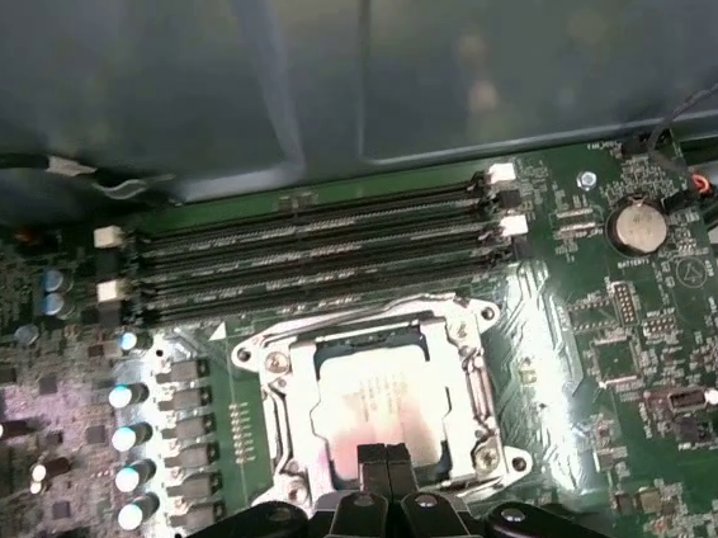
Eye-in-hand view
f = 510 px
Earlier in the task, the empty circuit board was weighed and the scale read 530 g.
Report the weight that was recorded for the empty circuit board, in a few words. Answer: 530 g
Tell me the distance between the cpu at column 378, row 400 and the point at column 79, row 126. No need to be exact. Answer: 129 millimetres
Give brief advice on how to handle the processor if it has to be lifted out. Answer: Release the latches, hold by the edges
Is the cpu at column 378, row 400 less than 100 millimetres from the camera? Answer: Nope
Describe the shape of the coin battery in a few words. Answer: Round and flat
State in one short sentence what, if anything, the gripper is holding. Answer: The gripper's fingers look closed, with nothing visibly held between them.
